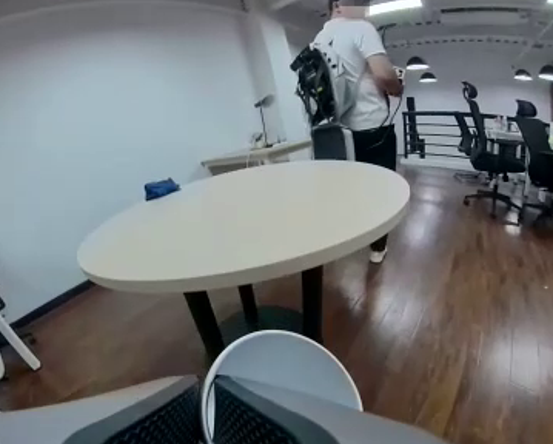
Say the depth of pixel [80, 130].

approximately 4.6 feet

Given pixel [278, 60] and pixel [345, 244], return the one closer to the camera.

pixel [345, 244]

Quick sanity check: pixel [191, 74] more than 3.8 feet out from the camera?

yes

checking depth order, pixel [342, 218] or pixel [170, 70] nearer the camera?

pixel [342, 218]

